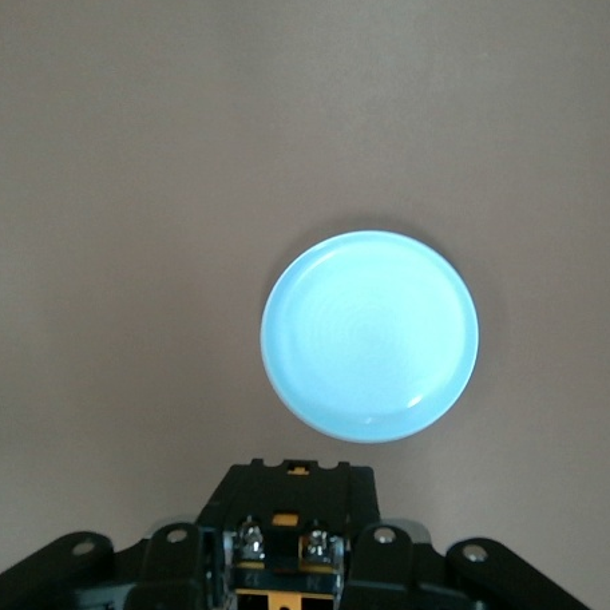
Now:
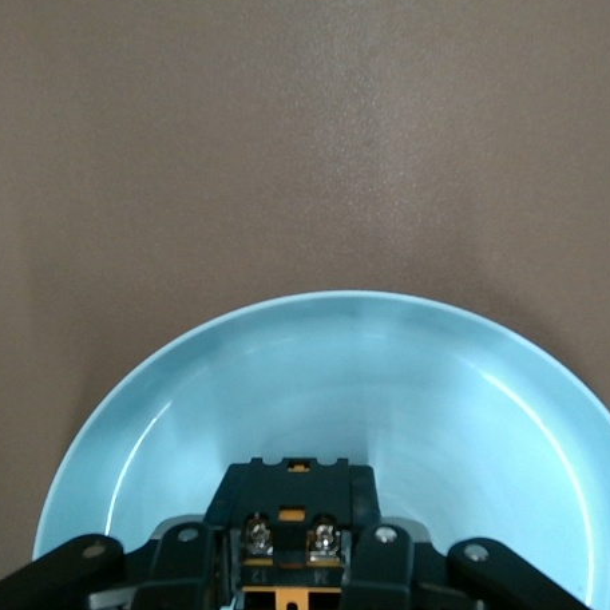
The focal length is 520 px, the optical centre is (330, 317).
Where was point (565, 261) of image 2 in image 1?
[436, 214]
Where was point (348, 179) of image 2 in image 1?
[355, 192]
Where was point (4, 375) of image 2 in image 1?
[237, 274]
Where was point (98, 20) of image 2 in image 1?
[261, 143]
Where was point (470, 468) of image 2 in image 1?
[407, 292]
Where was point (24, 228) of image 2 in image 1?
[240, 220]
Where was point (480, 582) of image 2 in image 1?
on the gripper
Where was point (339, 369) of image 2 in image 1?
[357, 260]
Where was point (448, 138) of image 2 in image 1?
[390, 173]
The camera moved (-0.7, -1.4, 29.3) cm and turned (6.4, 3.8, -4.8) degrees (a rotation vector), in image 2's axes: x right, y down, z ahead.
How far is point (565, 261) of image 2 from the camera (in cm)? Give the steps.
Same point in image 1: (436, 214)
Lens distortion: small
With the camera's turn undone = (436, 214) rotated by (-6.4, -3.8, 4.8) degrees = (405, 282)
Shift in x = 405 - 565 = -160 px
Pixels from centre = 405 - 330 = 75 px
Depth = (focal length * move right - pixels from centre * move ahead) / shift = (520 * (-0.7) - 75 * 29.3) / (-160) = (-364 - 2197.5) / (-160) = -2561.5 / (-160) = 16.0 cm
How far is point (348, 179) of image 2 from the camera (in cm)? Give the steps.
Same point in image 1: (355, 192)
Lens distortion: small
With the camera's turn undone = (355, 192) rotated by (-6.4, -3.8, 4.8) degrees = (328, 253)
Shift in y = 253 - 179 = 74 px
Pixels from centre = 253 - 317 = -64 px
Depth = (focal length * move down - pixels from centre * move ahead) / shift = (520 * (-1.4) - (-64) * 29.3) / 74 = (-728 - (-1875.2)) / 74 = 1147.2 / 74 = 15.5 cm
